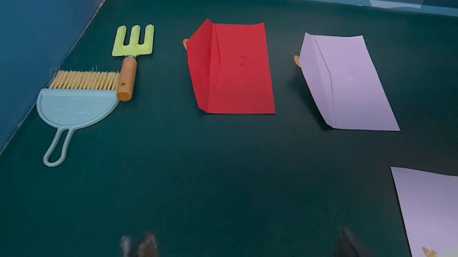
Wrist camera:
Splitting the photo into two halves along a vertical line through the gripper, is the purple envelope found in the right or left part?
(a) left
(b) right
(b) right
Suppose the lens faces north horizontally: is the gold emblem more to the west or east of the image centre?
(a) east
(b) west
(a) east
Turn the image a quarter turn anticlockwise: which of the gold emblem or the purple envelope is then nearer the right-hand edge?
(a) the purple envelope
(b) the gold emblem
(b) the gold emblem
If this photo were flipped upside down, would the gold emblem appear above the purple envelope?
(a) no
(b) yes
(b) yes
